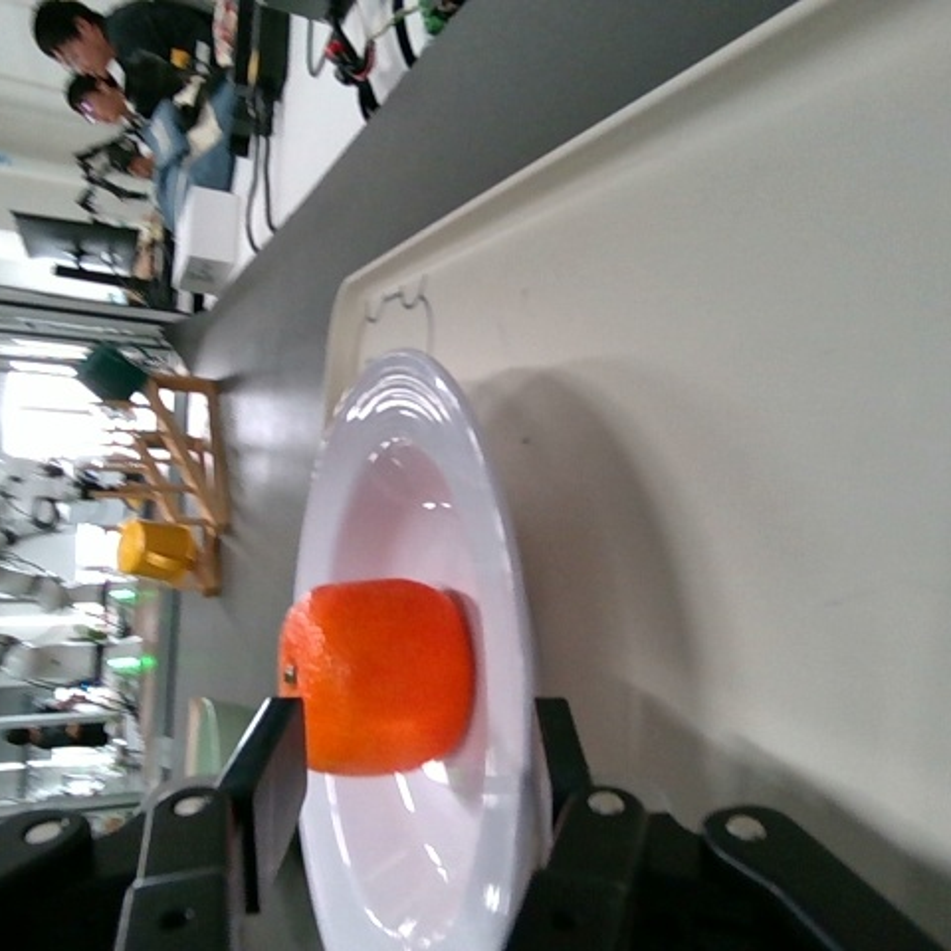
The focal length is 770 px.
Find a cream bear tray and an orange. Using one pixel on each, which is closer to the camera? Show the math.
Cream bear tray: pixel (801, 397), depth ≈ 14.4 cm
Orange: pixel (381, 674), depth ≈ 23.3 cm
Comparison: 14.4 < 23.3
Answer: cream bear tray
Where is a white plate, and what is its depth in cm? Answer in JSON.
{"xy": [405, 466], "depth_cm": 27.7}
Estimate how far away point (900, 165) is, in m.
0.129
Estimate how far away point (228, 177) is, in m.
1.067
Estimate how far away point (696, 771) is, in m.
0.162
